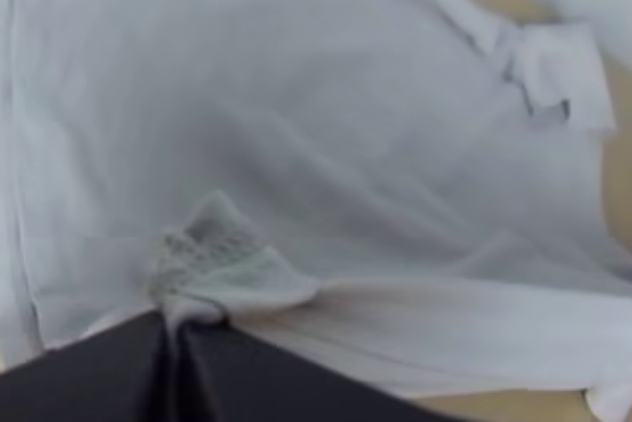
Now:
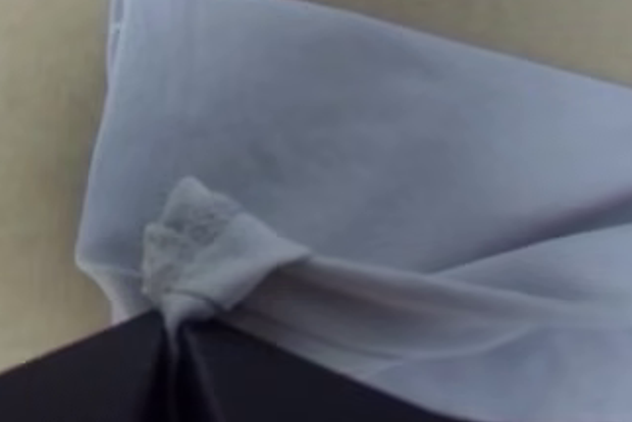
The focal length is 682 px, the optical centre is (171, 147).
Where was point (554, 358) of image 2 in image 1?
[302, 273]
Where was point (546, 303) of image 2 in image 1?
[294, 238]
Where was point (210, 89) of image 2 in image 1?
[102, 108]
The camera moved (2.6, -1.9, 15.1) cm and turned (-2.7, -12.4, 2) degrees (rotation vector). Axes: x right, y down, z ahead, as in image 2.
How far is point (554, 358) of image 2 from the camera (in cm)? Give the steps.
Same point in image 1: (302, 273)
Lens distortion: too large to triangulate
Depth ≈ 18.3 cm
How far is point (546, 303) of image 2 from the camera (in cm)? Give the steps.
Same point in image 1: (294, 238)
Lens distortion: too large to triangulate
Depth ≈ 18.2 cm
